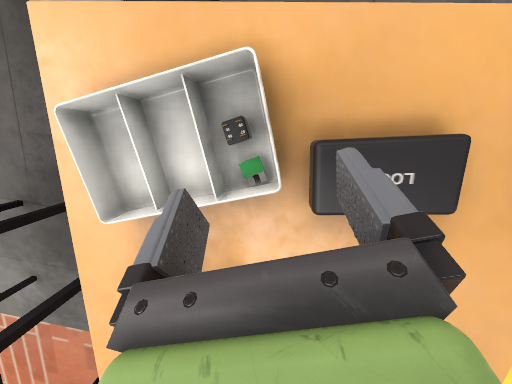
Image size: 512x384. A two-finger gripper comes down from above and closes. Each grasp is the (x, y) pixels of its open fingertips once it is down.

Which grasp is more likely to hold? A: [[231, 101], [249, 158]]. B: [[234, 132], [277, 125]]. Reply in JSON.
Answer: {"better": "A", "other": "finger_hits_object"}

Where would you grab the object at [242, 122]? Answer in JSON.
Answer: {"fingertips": [[220, 137], [258, 125]]}

